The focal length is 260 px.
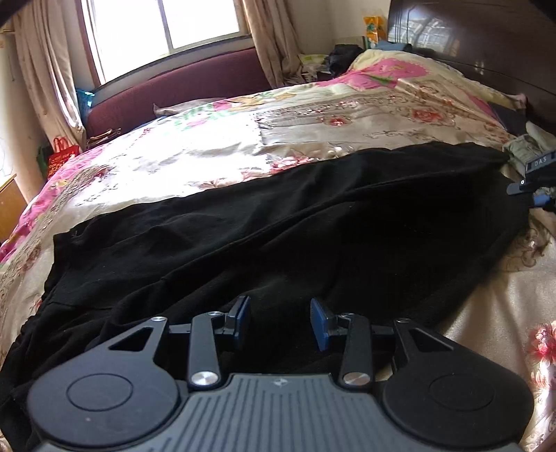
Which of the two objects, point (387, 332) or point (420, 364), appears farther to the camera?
point (387, 332)

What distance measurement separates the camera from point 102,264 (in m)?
0.269

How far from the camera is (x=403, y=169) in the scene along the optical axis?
361 millimetres

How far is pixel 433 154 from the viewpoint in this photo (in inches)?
15.31

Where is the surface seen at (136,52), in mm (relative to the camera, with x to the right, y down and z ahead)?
(-1277, -1687, 1583)

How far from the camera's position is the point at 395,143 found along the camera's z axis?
46.7cm

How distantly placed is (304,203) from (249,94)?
1.971 m

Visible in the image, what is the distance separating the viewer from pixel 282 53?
1784 millimetres

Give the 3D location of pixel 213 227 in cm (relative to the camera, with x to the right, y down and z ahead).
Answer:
(-8.1, -1.7, 31.1)

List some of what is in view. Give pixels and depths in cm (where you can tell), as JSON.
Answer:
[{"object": "maroon sofa", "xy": [181, 90], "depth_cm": 173.4}, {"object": "dark headboard", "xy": [487, 42]}, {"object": "floral bedspread", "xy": [195, 153], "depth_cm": 55.9}]

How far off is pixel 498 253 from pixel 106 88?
259.1 centimetres

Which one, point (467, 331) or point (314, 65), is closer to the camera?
point (467, 331)

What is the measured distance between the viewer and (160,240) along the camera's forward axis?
286 millimetres

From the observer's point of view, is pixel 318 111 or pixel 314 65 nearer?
pixel 318 111

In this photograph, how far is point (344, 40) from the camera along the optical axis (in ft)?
5.689

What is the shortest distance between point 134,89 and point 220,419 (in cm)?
234.5

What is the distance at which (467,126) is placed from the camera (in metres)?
0.503

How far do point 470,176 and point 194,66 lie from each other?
2140mm
